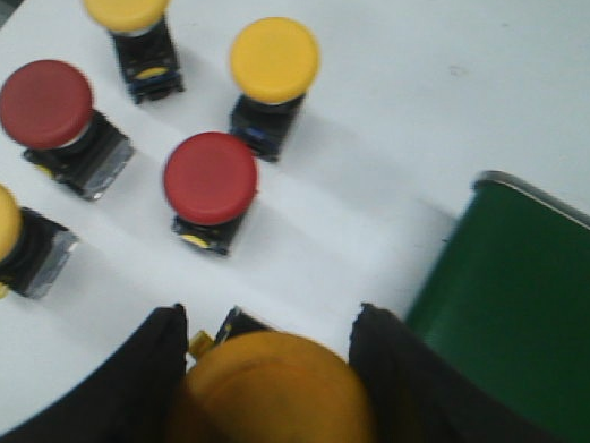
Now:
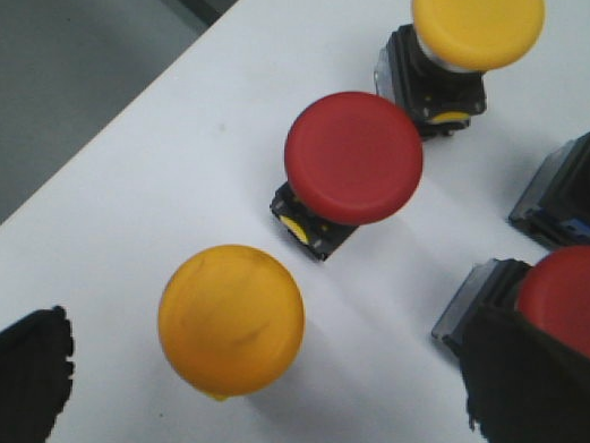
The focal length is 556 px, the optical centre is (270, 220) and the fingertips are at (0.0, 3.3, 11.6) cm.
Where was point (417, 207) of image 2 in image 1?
[157, 143]
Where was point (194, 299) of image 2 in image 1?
out of view
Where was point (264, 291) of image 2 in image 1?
out of view
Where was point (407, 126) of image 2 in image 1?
[75, 73]
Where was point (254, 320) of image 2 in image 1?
out of view
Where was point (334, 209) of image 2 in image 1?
[36, 139]
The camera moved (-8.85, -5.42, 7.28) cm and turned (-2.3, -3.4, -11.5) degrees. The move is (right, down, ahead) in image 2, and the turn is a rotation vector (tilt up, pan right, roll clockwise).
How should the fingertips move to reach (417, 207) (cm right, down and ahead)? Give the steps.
In image 1: (157, 143)
Lens distortion: small
Without the rotation = (157, 143) rotated by (2.3, 3.4, 11.5) degrees = (210, 103)
Shift in x = 210 - 417 = -207 px
Pixels from centre = 210 - 270 = -60 px
Depth = (focal length × move right - pixels from centre × move ahead) / shift = (556 × (-8.85) - (-60) × 7.28) / (-207) = (-4920.6 - (-436.8)) / (-207) = -4483.8 / (-207) = 21.7 cm
Right of the camera = (x - centre x) × depth / focal length = (417 - 270) × 21.7 / 556 = 5.7 cm
Down from the camera = (y - centre y) × depth / focal length = (207 - 220) × 21.7 / 556 = -0.5 cm
Offset = (right, down, depth) - fingertips = (5.7, -0.5, 21.7) - (0.0, 3.3, 11.6) = (5.7, -3.8, 10.1) cm
Would the fingertips close on that exact spot? no
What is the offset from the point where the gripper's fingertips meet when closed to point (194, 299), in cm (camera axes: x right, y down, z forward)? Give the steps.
In image 1: out of view, so can't triangulate
Depth by eye ≈ 14.4 cm
Right of the camera = (x - centre x) × depth / focal length = (194 - 270) × 14.4 / 556 = -2.0 cm
Down from the camera = (y - centre y) × depth / focal length = (299 - 220) × 14.4 / 556 = 2.0 cm
Offset = (right, down, depth) - fingertips = (-2.0, 2.0, 14.4) - (0.0, 3.3, 11.6) = (-2.0, -1.3, 2.8) cm
Would the fingertips close on that exact spot? no
